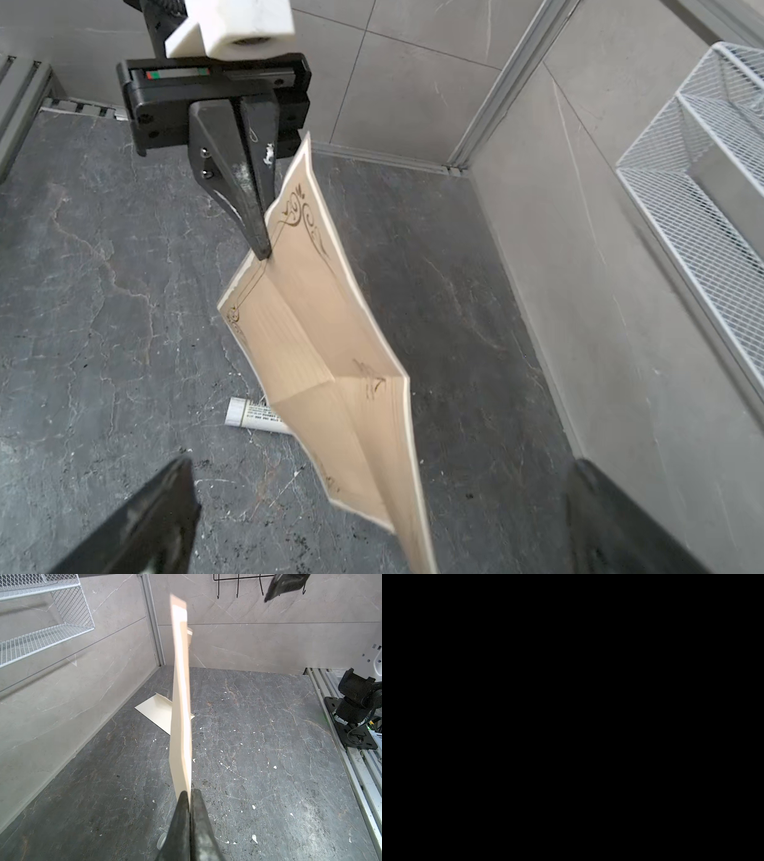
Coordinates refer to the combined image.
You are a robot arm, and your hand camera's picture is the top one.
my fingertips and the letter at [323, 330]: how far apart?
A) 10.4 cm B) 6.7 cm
A
